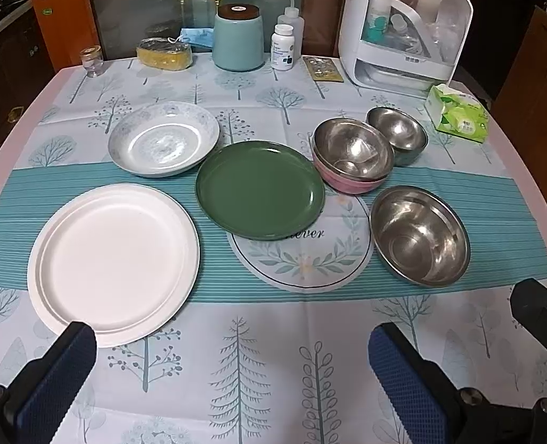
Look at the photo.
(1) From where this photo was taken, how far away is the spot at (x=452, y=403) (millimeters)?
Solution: About 68mm.
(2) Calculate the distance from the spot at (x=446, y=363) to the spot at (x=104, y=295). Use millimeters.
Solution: About 425mm.
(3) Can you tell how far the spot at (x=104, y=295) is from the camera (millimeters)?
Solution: About 340mm.
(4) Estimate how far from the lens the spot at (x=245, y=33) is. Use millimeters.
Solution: About 578mm.
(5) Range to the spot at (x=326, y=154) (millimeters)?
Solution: About 447mm.
